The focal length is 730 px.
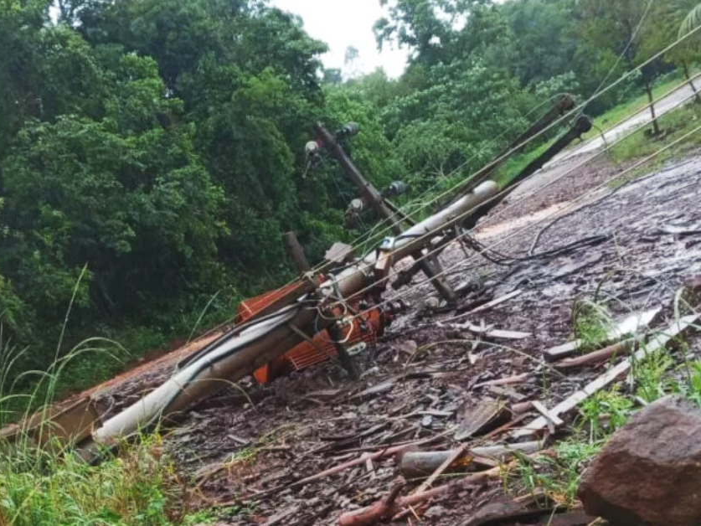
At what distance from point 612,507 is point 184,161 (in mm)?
20209

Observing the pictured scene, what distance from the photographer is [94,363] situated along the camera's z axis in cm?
1775

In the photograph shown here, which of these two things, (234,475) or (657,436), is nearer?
(657,436)

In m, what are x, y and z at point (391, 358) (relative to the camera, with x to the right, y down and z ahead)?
(0.40, 0.94, 7.18)

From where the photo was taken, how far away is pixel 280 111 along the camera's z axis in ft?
79.0

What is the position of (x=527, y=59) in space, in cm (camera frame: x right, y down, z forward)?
(978, -1128, 4033)

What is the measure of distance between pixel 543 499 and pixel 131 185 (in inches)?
746

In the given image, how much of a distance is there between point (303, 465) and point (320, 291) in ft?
5.79

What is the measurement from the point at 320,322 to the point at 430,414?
158cm

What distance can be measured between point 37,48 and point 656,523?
20111 mm

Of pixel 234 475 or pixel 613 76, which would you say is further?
pixel 613 76

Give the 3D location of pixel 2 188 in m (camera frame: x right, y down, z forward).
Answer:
(-8.80, -1.88, 18.57)

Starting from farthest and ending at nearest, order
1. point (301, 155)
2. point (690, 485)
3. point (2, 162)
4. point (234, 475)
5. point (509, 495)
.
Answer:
1. point (301, 155)
2. point (2, 162)
3. point (234, 475)
4. point (509, 495)
5. point (690, 485)

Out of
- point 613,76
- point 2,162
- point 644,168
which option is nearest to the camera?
point 644,168

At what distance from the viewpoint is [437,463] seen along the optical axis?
3.88 metres

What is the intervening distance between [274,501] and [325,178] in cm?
2154

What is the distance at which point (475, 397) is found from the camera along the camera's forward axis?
526 cm

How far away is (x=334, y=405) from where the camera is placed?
6243mm

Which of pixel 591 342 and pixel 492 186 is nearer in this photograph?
pixel 591 342

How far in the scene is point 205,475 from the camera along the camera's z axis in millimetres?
5035

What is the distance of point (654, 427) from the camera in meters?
2.48

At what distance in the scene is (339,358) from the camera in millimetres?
6817

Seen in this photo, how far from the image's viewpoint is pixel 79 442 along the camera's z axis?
17.5 feet
